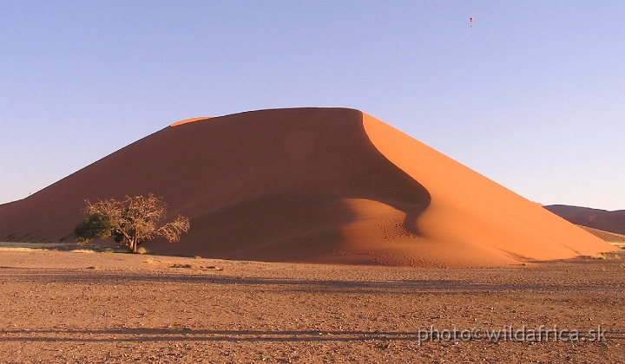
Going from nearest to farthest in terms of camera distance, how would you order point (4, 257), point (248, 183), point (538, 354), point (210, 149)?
point (538, 354)
point (4, 257)
point (248, 183)
point (210, 149)

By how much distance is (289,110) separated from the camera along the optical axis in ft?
220

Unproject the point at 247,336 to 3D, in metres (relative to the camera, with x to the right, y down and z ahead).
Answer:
(-0.92, 2.21, 9.02)

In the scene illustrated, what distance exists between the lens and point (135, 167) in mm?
61812

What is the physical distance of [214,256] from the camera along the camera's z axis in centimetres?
3356

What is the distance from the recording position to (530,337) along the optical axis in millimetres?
9008

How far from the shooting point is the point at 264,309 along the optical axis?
11.9 m

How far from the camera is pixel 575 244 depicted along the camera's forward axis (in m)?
43.4

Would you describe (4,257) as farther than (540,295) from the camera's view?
Yes

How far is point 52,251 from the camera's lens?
3000 centimetres

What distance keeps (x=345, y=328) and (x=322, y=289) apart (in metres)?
6.13

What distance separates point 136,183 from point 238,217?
21.1 meters

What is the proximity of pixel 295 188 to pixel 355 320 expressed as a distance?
1232 inches

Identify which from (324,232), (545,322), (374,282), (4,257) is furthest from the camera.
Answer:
(324,232)

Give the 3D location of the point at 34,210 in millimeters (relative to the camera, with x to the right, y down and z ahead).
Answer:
(-26781, 2716, 61031)

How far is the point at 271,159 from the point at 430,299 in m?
38.6

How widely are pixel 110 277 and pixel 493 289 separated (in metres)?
10.4

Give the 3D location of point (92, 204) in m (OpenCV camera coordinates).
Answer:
(-19.10, 1.92, 55.03)

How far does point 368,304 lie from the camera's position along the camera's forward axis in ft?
42.5

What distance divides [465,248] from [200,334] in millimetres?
22509

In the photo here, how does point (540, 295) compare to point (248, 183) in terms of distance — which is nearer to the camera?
point (540, 295)

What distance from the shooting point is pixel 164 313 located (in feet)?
37.2

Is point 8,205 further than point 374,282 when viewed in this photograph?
Yes
